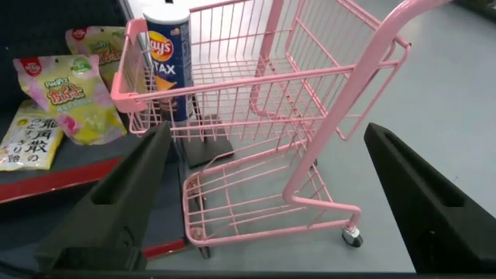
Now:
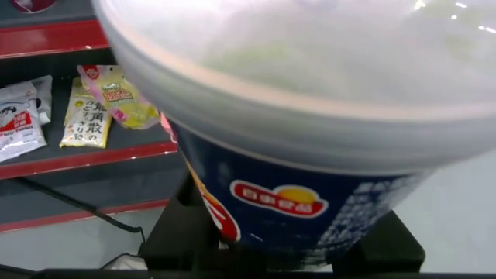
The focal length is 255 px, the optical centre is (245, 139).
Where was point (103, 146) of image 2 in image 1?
[46, 167]
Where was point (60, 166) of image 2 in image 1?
out of view
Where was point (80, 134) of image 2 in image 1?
[17, 155]
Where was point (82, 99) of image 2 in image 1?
[27, 117]
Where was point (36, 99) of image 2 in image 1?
out of view
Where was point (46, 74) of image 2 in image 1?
out of view
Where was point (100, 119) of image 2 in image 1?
[47, 136]
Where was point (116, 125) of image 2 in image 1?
[68, 142]
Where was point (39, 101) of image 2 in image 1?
out of view
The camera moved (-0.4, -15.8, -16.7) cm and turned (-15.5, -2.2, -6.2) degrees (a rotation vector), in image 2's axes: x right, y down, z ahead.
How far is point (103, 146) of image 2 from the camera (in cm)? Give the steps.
Same point in image 1: (46, 167)
Lens distortion: small
With the camera's turn undone = (46, 167) rotated by (15.5, 2.2, 6.2) degrees = (60, 77)
Shift in y = 77 - 146 = -69 px
Pixels from centre = 77 - 139 = -62 px
Depth = (focal length * move down - pixels from centre * move ahead) / shift = (255 * (-15.8) - (-62) * (-16.7)) / (-69) = (-4029 - 1035.4) / (-69) = -5064.4 / (-69) = 73.4 cm
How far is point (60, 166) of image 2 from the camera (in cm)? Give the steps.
Same point in image 1: out of view, so can't triangulate
Depth ≈ 75.1 cm
